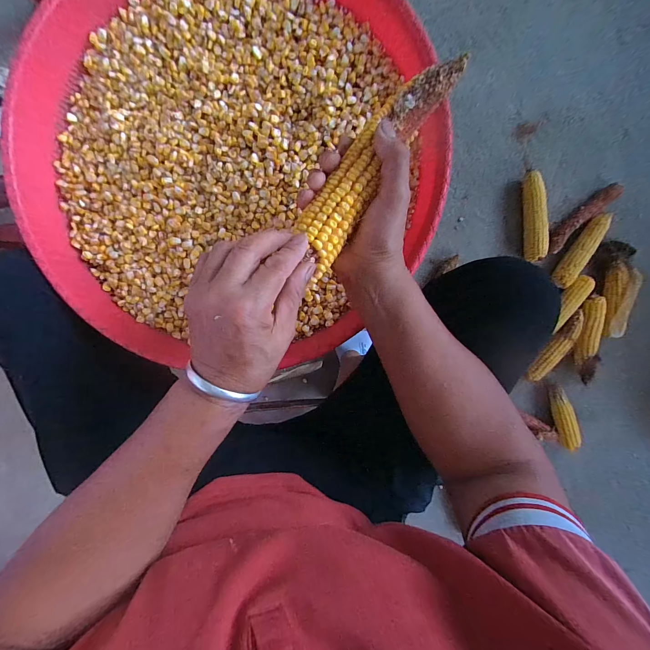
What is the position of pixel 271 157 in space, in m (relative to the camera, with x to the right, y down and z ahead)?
(-0.061, -0.188, 0.343)

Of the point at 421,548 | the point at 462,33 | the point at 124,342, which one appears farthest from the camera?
the point at 462,33

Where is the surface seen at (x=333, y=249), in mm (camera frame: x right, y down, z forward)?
(7, -65, 264)

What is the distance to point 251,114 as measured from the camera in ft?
1.128

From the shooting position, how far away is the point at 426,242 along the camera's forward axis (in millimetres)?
323

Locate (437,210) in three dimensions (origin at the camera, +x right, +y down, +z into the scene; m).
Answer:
(0.118, -0.119, 0.320)

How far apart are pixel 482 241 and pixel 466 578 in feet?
2.434

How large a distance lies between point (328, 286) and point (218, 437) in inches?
8.08

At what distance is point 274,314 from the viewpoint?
0.239 m

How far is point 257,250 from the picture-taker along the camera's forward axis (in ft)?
0.726

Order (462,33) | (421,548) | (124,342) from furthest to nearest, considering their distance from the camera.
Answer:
(462,33), (124,342), (421,548)

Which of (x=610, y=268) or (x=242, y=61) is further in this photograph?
(x=610, y=268)

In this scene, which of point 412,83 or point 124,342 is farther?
point 124,342

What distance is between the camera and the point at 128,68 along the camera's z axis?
354 millimetres

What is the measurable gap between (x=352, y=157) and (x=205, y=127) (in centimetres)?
20.1

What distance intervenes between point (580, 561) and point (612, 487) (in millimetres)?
925

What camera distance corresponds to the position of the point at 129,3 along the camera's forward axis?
348 millimetres

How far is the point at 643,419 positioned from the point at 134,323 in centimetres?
107.3

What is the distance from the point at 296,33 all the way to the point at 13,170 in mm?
345

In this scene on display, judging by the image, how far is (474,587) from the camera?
19.9 cm

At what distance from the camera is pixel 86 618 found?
19.8 cm

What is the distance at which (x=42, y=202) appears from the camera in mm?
349

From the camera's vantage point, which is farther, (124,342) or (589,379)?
(589,379)
